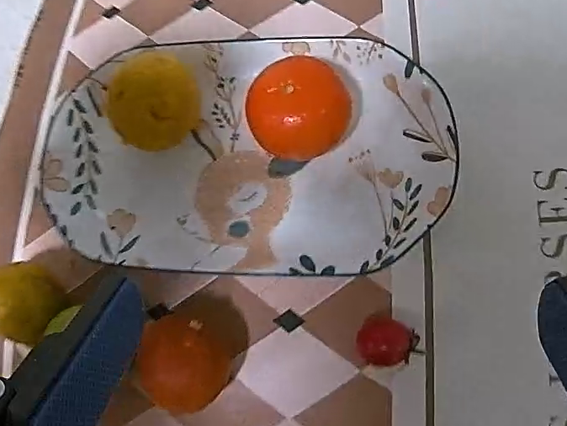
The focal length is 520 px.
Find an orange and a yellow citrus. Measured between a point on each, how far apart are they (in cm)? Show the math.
Orange: at (299, 106), depth ≈ 30.0 cm
Yellow citrus: at (151, 100), depth ≈ 29.9 cm
Offset across the image ≈ 9.0 cm
Depth offset = 30.0 − 29.9 = 0.1 cm
Straight-line distance = √(offset across the image² + depth offset²) = √(9.0² + 0.1²) = 9.0 cm
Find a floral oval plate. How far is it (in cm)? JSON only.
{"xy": [410, 180], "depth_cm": 32.5}
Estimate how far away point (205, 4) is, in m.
0.408
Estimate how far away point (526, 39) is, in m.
0.378
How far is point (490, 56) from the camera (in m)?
0.373
